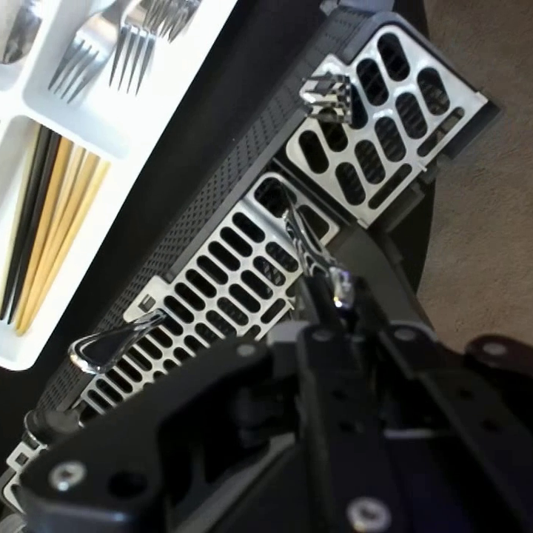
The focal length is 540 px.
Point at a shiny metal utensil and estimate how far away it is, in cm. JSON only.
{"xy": [92, 45], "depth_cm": 39.1}
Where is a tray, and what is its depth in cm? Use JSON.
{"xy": [115, 123], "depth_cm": 41.9}
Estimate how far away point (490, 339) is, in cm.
12.5
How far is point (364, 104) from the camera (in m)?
0.294
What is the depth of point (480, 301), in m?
1.413
